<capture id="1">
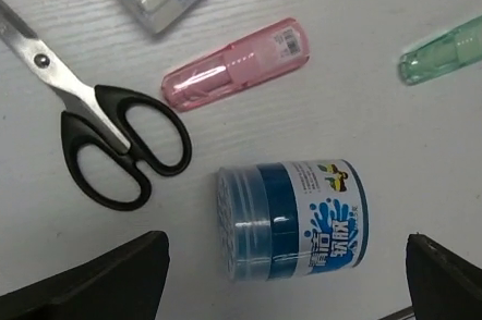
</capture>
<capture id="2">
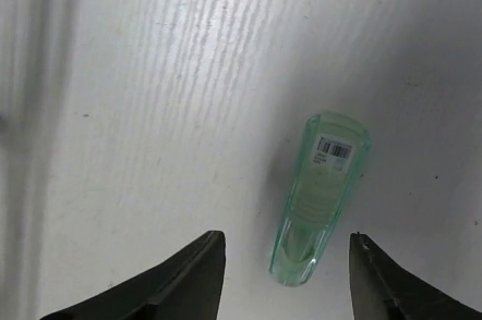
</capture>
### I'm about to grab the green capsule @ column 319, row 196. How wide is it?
2.5 cm

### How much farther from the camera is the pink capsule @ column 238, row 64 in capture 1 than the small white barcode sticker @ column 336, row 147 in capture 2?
6.2 cm

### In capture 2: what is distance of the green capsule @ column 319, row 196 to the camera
18.2 cm

